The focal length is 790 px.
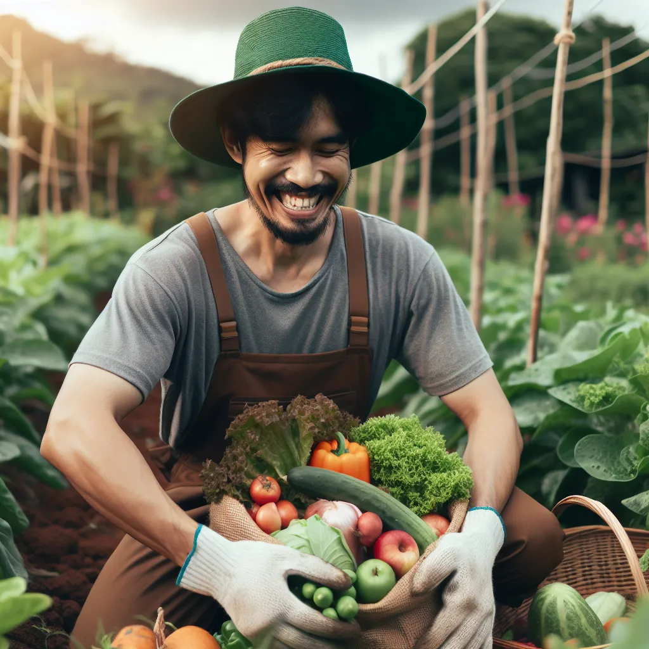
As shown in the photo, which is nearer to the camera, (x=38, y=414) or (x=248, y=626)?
(x=248, y=626)

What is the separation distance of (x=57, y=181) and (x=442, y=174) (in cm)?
1482

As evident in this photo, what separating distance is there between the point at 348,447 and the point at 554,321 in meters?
2.60

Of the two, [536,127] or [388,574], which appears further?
[536,127]

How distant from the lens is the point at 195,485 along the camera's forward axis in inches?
114

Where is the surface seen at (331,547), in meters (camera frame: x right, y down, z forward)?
(0.02, 0.59, 2.09)

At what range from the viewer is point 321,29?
2695mm

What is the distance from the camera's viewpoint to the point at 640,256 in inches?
453

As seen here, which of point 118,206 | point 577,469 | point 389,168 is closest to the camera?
point 577,469

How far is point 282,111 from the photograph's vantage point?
257 cm

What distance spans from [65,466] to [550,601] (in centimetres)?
151

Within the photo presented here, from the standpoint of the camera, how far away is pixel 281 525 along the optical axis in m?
2.30

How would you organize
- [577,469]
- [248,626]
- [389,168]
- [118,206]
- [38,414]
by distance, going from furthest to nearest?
1. [118,206]
2. [389,168]
3. [38,414]
4. [577,469]
5. [248,626]

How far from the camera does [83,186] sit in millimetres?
13461

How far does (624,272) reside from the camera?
880 cm

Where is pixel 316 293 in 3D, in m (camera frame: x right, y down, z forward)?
(-0.03, -0.12, 2.93)

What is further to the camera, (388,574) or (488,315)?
(488,315)

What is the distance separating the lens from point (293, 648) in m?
2.04

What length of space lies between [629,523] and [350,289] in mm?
1499

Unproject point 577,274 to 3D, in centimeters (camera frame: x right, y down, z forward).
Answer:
(289, -58, 902)

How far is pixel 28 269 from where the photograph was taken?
6.38 m

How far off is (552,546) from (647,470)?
600 mm

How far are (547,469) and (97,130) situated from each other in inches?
782
